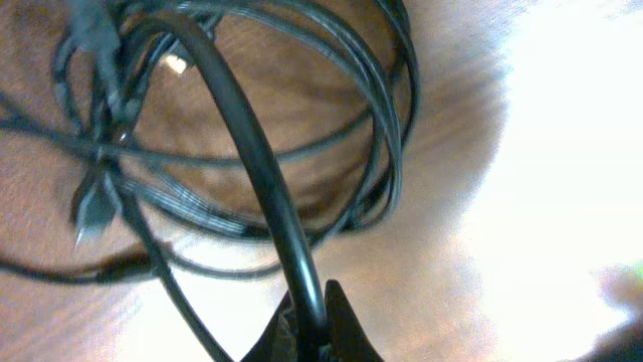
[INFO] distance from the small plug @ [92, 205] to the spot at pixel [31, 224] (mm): 41
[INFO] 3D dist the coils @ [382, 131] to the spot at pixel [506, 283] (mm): 182
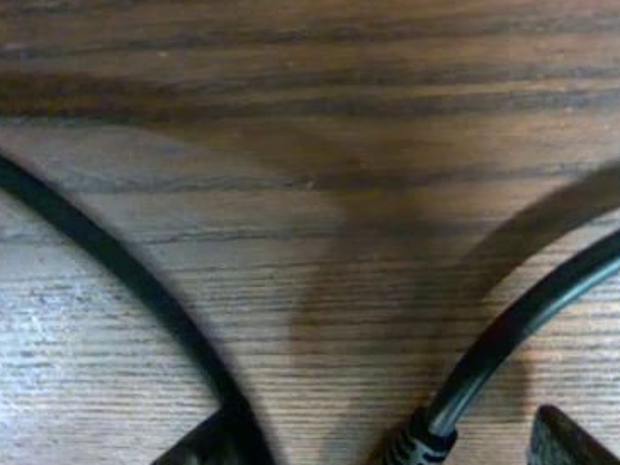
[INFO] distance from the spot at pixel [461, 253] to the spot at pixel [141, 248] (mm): 56
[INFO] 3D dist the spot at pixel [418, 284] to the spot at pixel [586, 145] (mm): 35
